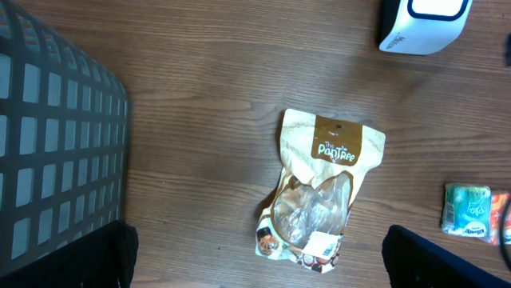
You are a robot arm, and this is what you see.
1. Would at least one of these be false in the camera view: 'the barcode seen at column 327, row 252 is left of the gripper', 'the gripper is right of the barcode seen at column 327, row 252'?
Yes.
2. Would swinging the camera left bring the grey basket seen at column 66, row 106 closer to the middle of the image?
Yes.
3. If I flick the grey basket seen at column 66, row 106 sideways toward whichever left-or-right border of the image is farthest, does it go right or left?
Right.
